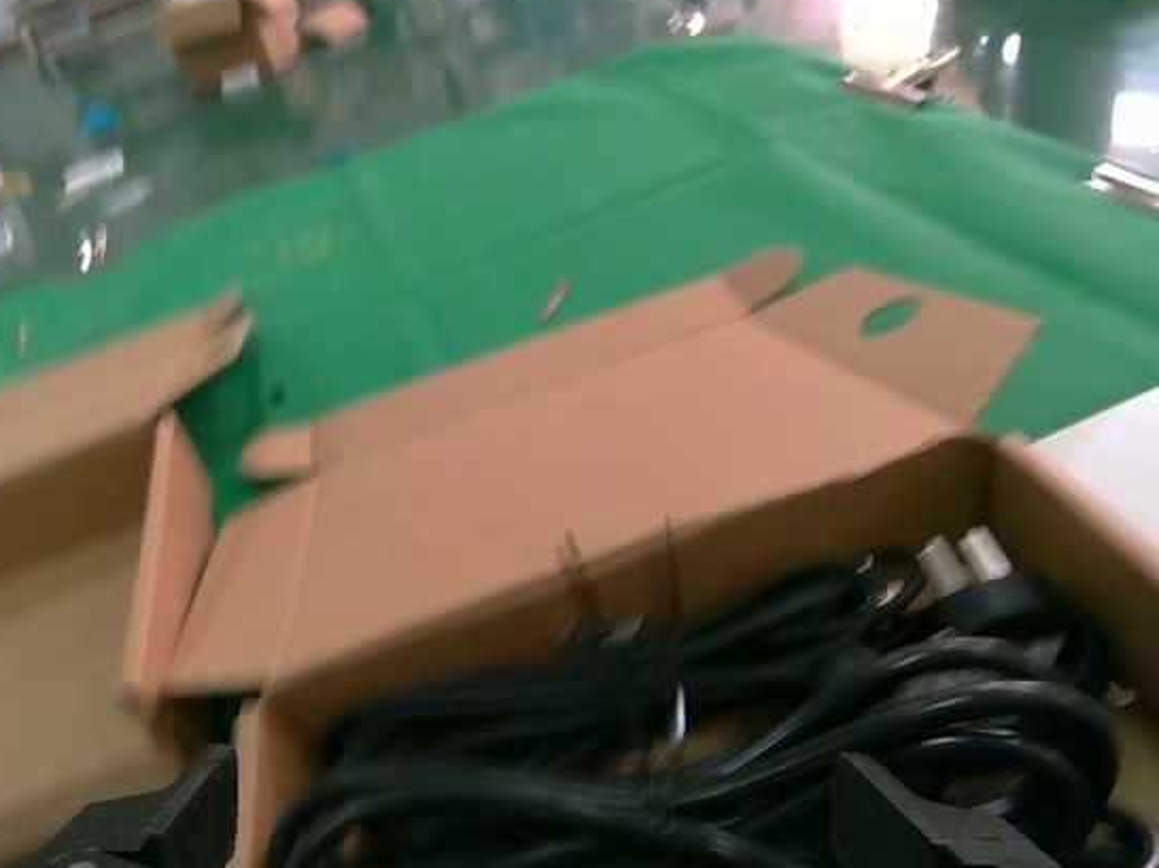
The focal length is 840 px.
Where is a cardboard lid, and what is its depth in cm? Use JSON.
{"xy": [703, 400], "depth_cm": 34.5}
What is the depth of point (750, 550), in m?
0.260
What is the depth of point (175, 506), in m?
0.366
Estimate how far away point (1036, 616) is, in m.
0.221
